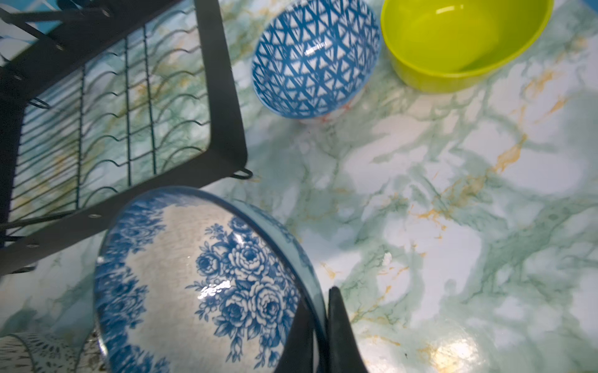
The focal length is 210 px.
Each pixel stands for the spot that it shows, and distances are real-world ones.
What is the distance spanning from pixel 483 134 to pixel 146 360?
0.27 meters

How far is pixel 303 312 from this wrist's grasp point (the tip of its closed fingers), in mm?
19

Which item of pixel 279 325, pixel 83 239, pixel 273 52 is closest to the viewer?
pixel 279 325

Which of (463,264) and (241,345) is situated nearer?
(241,345)

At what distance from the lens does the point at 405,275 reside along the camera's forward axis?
16.9 cm

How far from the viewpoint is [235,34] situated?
275 millimetres

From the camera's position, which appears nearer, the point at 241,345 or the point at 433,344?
the point at 241,345

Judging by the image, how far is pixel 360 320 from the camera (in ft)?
0.56

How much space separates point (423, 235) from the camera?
17.2 cm

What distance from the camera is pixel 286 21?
203mm

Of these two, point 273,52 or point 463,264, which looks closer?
point 463,264

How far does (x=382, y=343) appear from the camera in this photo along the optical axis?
163 millimetres

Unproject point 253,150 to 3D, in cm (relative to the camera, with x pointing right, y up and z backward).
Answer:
(-6.2, 3.4, -23.0)

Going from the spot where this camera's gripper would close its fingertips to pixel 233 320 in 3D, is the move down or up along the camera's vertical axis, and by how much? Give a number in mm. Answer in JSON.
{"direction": "down", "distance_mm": 25}

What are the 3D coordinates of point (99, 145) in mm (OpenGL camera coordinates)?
(-296, 49, -292)

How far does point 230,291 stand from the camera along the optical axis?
0.409 ft

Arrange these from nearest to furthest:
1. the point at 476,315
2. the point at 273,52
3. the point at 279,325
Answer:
the point at 279,325 → the point at 476,315 → the point at 273,52

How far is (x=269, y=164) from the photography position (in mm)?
222

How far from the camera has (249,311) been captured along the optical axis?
120mm

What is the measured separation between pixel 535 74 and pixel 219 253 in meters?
0.28

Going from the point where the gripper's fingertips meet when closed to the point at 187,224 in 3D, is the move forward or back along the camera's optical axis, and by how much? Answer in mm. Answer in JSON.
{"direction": "forward", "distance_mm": 20}

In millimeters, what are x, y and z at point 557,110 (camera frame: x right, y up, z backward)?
(196, 54, -165)

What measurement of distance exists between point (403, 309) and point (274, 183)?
0.15 meters

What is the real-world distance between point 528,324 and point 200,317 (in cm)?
21.8

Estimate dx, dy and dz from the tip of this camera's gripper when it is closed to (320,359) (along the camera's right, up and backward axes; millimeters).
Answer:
(2, 3, 35)

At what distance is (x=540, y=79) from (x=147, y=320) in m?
0.33

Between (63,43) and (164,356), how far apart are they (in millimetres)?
471
